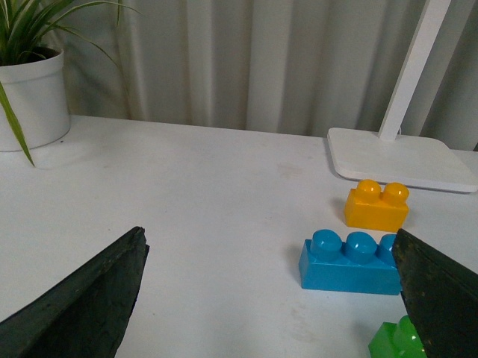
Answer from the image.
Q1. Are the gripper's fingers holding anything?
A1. No, nothing is between them.

Q2. Tell me whether the jaws would still fall short of the yellow block at (x=377, y=206) once pushed 0.3 m along their axis.
A2. No

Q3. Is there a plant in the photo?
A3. Yes, at the back left.

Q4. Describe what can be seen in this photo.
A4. A white table holds three toy-like blocks with rounded studs, one orange, one blue and one green, on the right side. A potted plant with long green leaves stands at the back left, and a white base with an upright post is at the back right. Two dark gripper fingers reach in from the lower edges, and a pale curtain or panel hangs behind.

Q5. Must the jaws be moved left so they line up with the yellow block at (x=377, y=206)?
A5. No

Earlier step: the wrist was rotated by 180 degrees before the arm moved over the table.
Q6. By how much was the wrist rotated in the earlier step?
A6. 180 degrees

